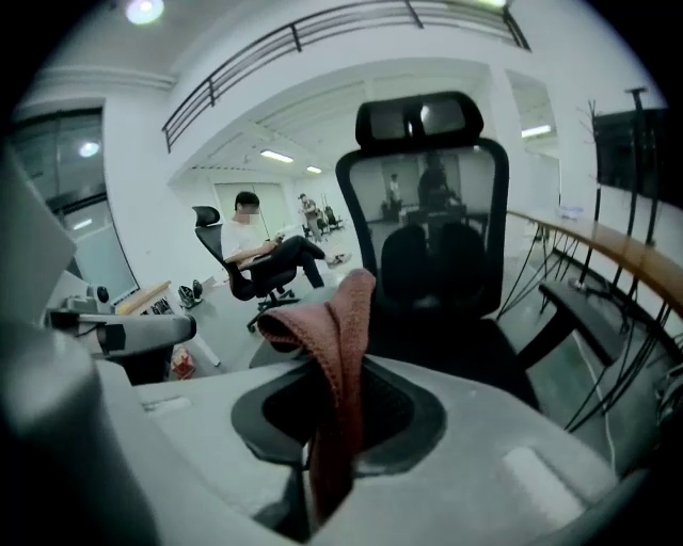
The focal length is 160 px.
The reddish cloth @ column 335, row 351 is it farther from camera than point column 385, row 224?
No
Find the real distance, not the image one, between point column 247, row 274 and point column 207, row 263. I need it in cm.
270.4 centimetres
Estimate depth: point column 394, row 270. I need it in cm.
46.8 centimetres
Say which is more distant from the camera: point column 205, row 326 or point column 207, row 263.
Point column 207, row 263
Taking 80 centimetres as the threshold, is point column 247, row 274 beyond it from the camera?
Yes
